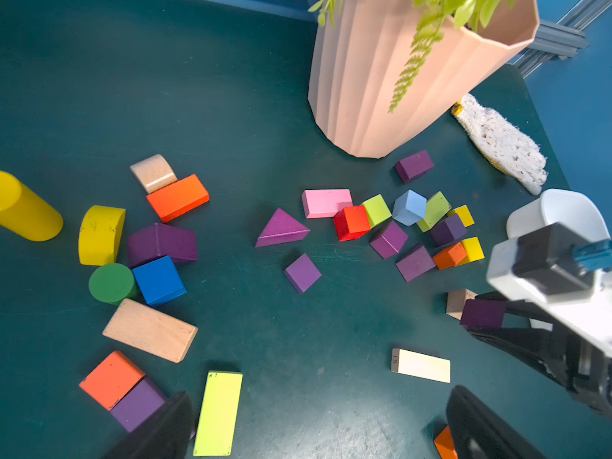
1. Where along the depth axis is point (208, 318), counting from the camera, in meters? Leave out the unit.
0.245
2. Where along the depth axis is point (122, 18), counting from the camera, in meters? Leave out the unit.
0.315
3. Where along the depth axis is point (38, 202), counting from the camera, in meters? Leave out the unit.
0.206
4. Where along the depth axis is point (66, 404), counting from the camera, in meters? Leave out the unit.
0.198
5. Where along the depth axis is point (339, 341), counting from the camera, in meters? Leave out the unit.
0.276
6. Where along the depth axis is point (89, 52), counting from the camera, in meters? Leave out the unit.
0.292
